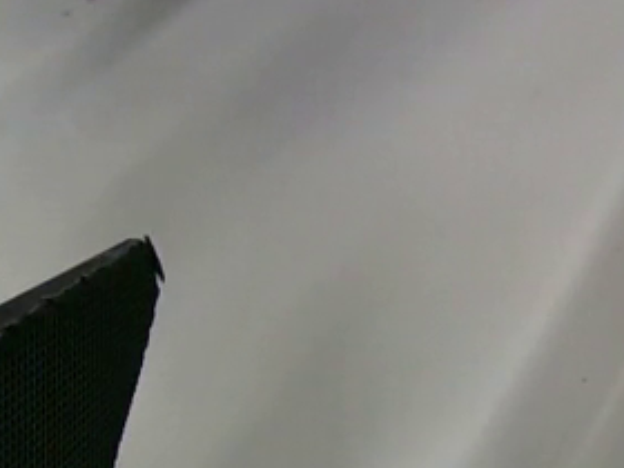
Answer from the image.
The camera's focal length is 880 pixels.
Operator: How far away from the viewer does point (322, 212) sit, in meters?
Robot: 0.323 meters
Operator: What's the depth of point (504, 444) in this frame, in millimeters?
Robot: 309 millimeters
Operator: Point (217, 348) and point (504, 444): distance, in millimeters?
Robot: 105 millimeters
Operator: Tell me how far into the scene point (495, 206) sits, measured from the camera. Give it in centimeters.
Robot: 33.4 centimeters
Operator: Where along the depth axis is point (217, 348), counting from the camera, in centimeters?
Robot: 30.4 centimeters
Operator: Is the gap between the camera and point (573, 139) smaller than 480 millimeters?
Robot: Yes
